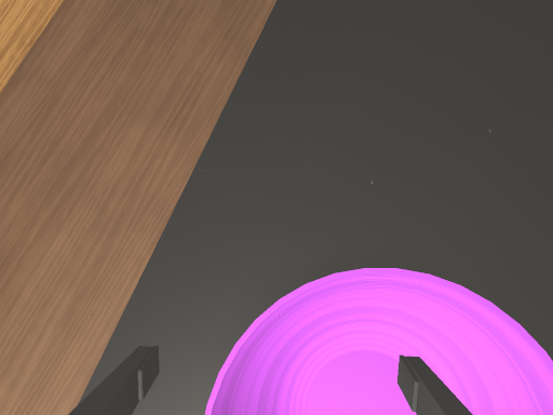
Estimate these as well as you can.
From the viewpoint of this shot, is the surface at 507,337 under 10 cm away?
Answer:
no
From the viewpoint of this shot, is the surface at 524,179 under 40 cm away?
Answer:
yes
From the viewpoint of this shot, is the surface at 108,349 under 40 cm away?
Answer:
yes
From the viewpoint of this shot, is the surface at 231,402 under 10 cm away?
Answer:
no
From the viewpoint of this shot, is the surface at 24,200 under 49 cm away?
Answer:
yes
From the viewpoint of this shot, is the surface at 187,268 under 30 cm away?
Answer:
yes
